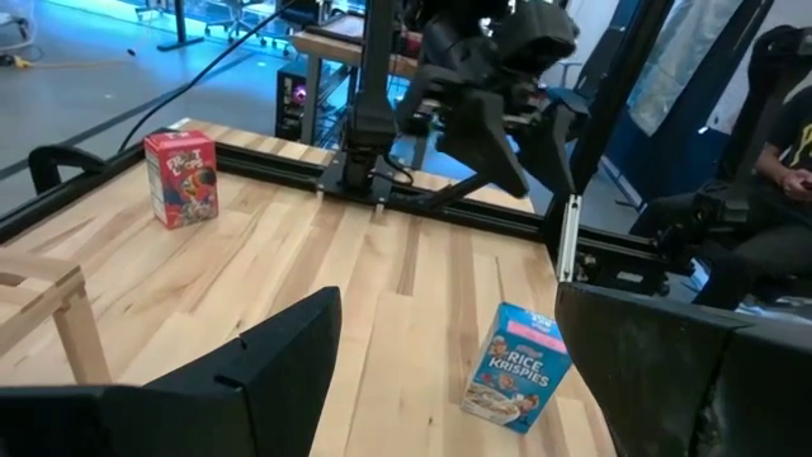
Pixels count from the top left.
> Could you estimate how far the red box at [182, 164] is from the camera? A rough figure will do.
That's 54 cm.
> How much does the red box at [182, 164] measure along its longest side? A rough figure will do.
Roughly 13 cm at its longest.
